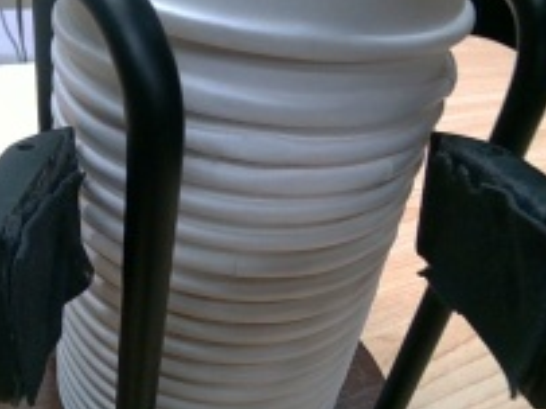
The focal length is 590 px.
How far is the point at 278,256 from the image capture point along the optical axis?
89 millimetres

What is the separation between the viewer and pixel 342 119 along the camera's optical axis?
81 mm

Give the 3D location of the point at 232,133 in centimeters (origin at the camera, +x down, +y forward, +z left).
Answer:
(-1.0, 7.9, 0.6)

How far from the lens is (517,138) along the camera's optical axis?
3.83 inches

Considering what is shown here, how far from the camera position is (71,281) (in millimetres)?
88

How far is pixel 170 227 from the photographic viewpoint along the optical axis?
0.065m

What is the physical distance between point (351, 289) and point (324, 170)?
0.091ft

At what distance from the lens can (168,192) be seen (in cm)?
6.1

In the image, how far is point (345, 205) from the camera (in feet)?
0.290

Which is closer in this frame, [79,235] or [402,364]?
[79,235]

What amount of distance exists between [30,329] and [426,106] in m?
0.064

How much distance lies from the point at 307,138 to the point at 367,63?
0.013 meters

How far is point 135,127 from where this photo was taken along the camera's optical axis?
2.26 inches

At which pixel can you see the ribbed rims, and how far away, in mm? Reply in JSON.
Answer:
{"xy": [270, 246], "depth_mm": 87}

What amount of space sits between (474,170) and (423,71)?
17 millimetres

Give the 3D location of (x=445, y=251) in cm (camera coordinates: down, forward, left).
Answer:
(0.7, 9.9, -2.7)

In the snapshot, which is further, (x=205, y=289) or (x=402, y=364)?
(x=402, y=364)

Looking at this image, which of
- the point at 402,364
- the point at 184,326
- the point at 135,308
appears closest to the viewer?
the point at 135,308
